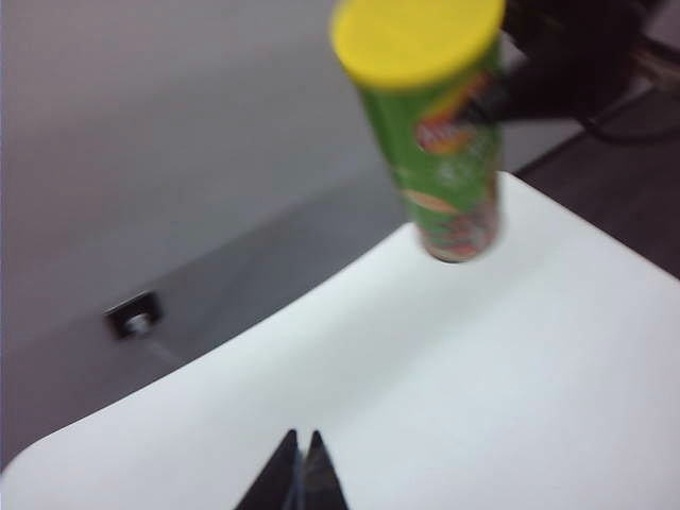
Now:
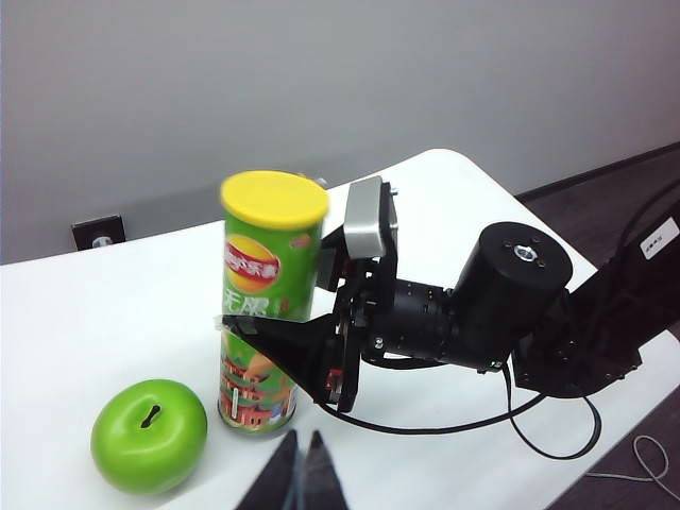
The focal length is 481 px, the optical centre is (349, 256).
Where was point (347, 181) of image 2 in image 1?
[365, 198]
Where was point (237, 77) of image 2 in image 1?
[244, 130]
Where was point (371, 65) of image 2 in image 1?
hidden
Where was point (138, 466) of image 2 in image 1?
out of view
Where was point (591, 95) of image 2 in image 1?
hidden
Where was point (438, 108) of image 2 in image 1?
hidden
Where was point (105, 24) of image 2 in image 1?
[105, 117]
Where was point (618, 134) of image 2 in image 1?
hidden
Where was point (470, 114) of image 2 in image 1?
hidden
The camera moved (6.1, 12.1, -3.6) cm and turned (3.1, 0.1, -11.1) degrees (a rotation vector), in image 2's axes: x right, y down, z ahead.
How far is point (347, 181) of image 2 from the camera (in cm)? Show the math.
In image 1: (365, 198)
Lens distortion: small
Without the rotation = (365, 198) rotated by (-3.1, -0.1, 11.1) degrees = (372, 228)
Parallax in y = 228 - 181 = 47 px
Pixels from centre = 228 - 256 = -28 px
Depth = (focal length × move down - pixels from centre × move ahead) / parallax = (481 × 12.1 - (-28) × (-3.6)) / 47 = (5820.1 - 100.8) / 47 = 5719.3 / 47 = 121.7 cm
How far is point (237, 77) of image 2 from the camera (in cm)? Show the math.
In image 1: (244, 130)
Lens distortion: small
Without the rotation = (244, 130) rotated by (-3.1, -0.1, 11.1) degrees = (268, 140)
Parallax in y = 140 - 77 = 63 px
Pixels from centre = 140 - 256 = -116 px
Depth = (focal length × move down - pixels from centre × move ahead) / parallax = (481 × 12.1 - (-116) × (-3.6)) / 63 = (5820.1 - 417.6) / 63 = 5402.5 / 63 = 85.8 cm
